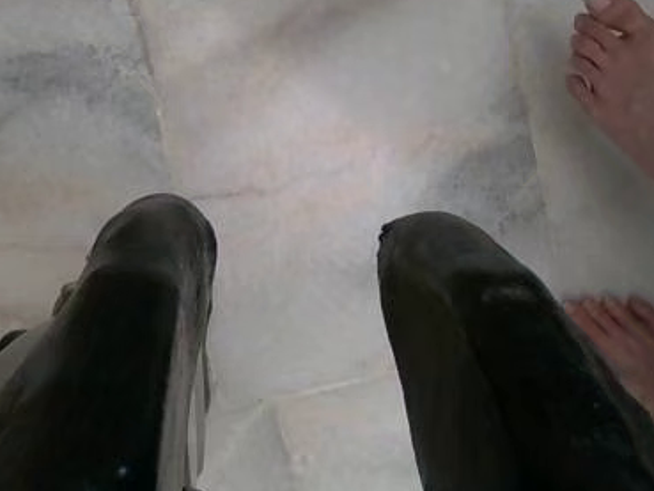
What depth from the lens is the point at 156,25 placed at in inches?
24.92

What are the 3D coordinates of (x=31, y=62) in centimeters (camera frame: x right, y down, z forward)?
(-27.1, -16.7, 62.1)

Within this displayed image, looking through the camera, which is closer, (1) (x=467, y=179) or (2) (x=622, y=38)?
(2) (x=622, y=38)

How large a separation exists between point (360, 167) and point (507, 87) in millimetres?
157

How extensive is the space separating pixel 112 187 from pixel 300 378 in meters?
0.25

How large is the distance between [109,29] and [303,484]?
1.524 feet

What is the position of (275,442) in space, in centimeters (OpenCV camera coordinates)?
(-5.1, 18.5, 69.2)

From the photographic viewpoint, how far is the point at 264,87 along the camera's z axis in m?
0.65

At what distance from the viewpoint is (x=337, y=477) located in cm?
70.5

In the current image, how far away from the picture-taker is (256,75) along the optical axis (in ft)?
2.13

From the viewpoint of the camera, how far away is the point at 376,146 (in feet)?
2.21

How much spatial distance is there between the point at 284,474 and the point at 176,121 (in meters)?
0.35

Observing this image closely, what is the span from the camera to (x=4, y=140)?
625mm

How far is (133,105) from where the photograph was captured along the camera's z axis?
63.7cm

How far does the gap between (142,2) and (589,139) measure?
1.433 ft

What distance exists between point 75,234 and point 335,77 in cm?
28.1

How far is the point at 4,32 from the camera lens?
2.020 feet

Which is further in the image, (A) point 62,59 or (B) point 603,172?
(B) point 603,172

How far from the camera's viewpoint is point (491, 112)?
68.4cm

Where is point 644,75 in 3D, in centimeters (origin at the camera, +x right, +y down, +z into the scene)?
(24.5, -13.3, 57.6)
